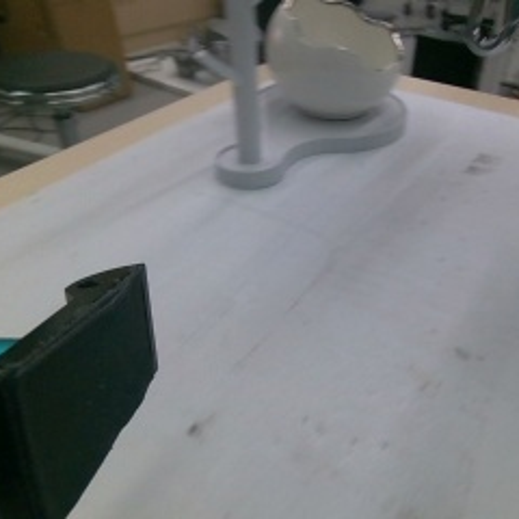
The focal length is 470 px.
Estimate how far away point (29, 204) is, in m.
0.349
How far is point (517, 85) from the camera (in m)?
2.360
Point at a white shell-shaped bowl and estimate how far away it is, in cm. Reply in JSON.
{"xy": [334, 50], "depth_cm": 40.3}
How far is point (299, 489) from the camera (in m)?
0.194
